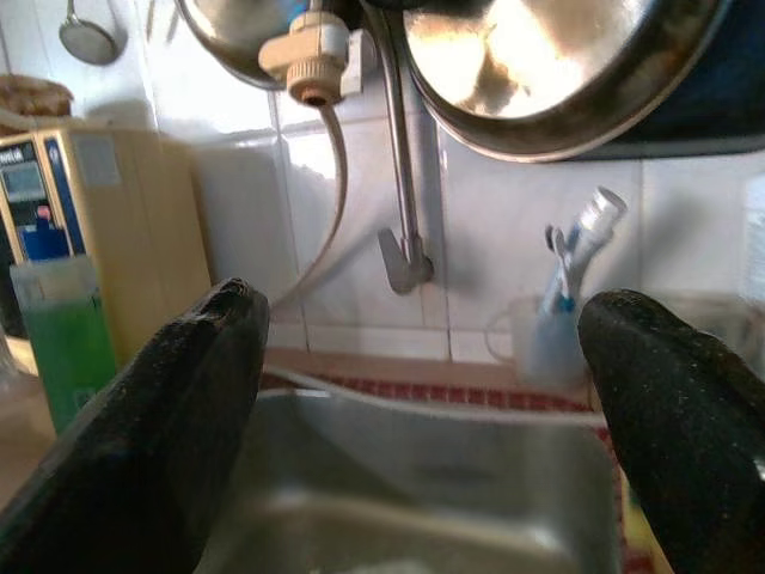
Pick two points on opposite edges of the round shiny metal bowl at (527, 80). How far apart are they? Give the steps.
Physical span ≈ 21.1 cm
Opposite edges: (415, 80), (680, 80)
Span in the image = 680 - 415 = 265 px
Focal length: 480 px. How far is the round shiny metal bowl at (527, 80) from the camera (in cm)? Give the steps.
Depth = focal length × physical span / span in the image = 480 × 21.1 / 265 = 38.2 cm
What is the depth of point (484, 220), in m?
0.489
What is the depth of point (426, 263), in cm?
50.1
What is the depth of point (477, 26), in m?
0.388
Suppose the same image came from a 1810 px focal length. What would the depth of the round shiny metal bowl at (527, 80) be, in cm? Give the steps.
Depth = focal length × physical span / span in the image = 1810 × 21.1 / 265 = 144.1 cm
